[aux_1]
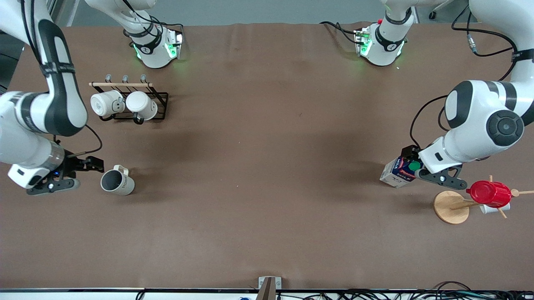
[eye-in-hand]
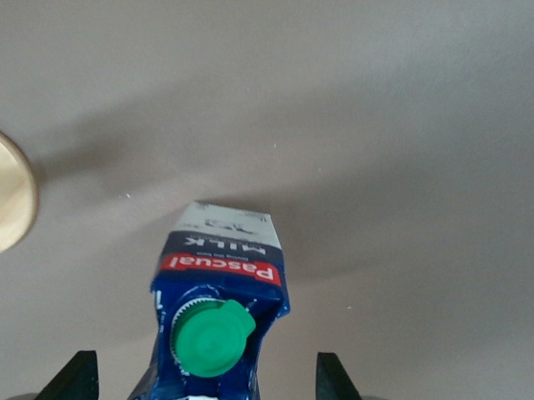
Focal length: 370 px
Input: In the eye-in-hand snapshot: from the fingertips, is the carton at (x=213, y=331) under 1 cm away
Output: no
